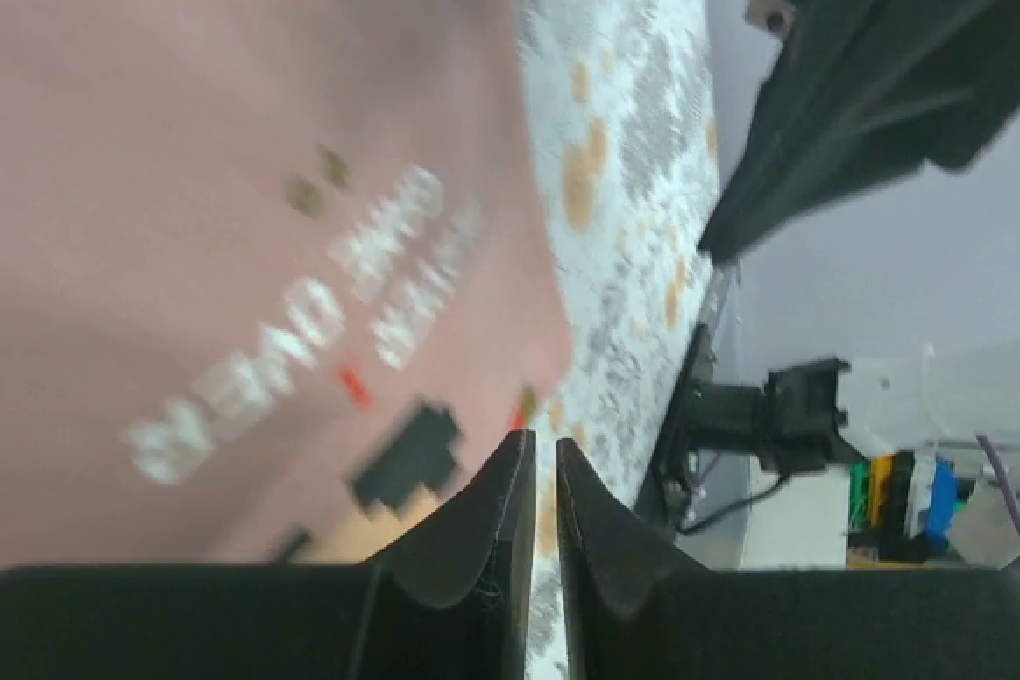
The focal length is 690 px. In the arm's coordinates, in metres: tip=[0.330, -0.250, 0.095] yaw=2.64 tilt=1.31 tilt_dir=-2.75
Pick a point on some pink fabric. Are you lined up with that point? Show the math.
Pink fabric: at (181, 76)
Where the gripper would land if it went straight down: (360, 434)
Gap right in the image ≈ -0.044 m
Gap up in the image ≈ 0.073 m
Image right, in the arm's axes = (cos(yaw), sin(yaw)) = (cos(2.64), sin(2.64)) = (-0.877, 0.481)
Image up, in the arm's axes = (-sin(yaw), cos(yaw)) = (-0.481, -0.877)
Move = gap right · image right + gap up · image up = -0.044 · (-0.877, 0.481) + 0.073 · (-0.481, -0.877) = (0.003, -0.085) m
Target = tip + move = (0.330, -0.250) + (0.003, -0.085) = (0.333, -0.335) m
Length of the move = √(0.003² + (-0.085)²) = 0.085 m
Lined up (within 0.02 m)? 0.085 ≥ 0.02, so no
